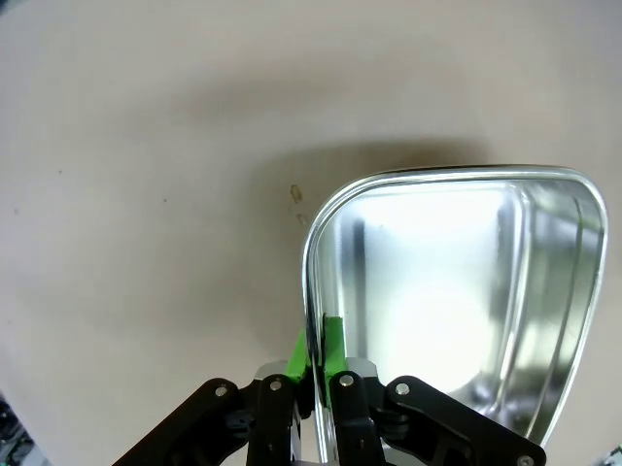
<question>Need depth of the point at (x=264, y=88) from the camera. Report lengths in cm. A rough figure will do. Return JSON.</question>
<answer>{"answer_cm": 17}</answer>
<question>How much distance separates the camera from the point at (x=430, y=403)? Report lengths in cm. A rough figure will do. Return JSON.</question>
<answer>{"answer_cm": 9}</answer>
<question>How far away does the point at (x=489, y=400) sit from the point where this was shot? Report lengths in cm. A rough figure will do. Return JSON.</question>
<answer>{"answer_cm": 21}</answer>
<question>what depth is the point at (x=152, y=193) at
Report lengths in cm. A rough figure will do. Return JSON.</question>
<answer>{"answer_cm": 18}</answer>
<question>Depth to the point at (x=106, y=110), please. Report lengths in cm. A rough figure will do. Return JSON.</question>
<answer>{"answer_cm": 17}</answer>
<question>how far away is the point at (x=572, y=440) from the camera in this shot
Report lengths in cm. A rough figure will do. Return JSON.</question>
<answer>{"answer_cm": 28}</answer>
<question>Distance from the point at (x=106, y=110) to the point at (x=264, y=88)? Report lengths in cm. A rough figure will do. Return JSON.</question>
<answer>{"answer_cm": 9}</answer>
